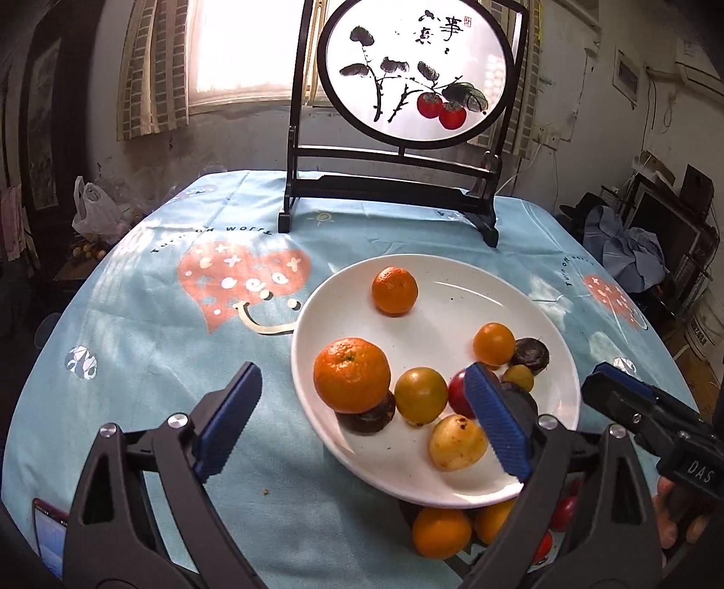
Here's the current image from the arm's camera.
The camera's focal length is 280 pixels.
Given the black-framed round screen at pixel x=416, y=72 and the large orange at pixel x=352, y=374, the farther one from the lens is the black-framed round screen.
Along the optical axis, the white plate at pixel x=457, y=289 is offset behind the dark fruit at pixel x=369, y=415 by 140 millimetres.
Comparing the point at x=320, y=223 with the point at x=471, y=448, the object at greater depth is the point at x=320, y=223.
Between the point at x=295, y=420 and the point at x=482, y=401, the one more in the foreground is the point at x=482, y=401.
